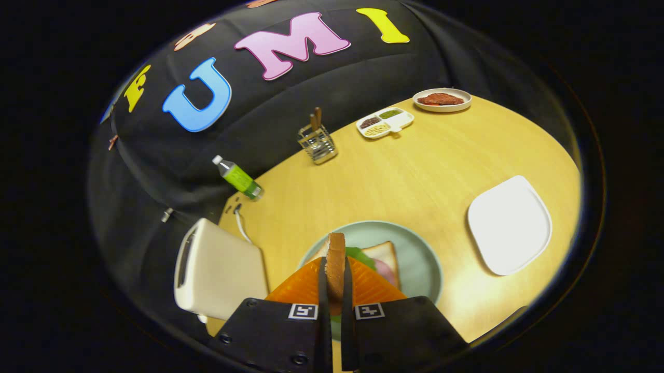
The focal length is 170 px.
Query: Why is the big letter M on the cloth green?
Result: It's pink, not green.
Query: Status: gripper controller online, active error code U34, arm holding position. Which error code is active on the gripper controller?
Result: The active error code is U34.
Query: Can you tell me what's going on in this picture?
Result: A black gripper with orange parts reaches over a plate with bread and other food on a wooden table, with a toaster, a bottle and some dishes around it and colourful letters on a dark cloth behind.
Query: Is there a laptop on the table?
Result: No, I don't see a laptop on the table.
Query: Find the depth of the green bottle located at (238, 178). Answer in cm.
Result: 47.6
